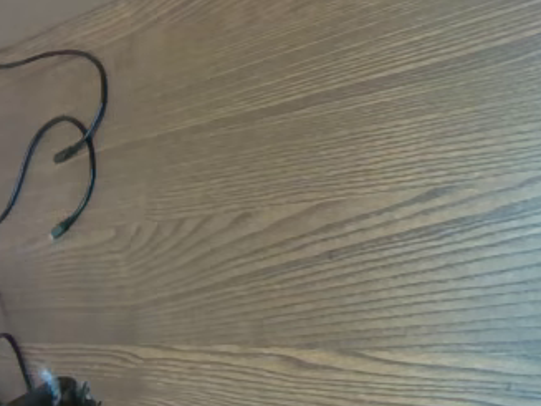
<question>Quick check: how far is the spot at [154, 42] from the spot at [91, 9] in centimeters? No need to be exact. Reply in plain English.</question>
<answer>Best guess: 12 cm.</answer>
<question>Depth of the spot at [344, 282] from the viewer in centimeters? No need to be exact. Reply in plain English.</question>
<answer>Depth: 43 cm.</answer>
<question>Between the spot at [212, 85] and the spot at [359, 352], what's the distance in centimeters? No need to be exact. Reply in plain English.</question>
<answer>That's roughly 29 cm.</answer>
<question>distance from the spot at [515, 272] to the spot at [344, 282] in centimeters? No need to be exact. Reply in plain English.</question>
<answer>It's about 14 cm.</answer>
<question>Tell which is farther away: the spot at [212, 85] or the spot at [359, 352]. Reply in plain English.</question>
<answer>The farther one is the spot at [212, 85].</answer>
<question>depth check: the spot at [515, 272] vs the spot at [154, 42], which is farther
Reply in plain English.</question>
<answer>The spot at [154, 42] is farther.</answer>
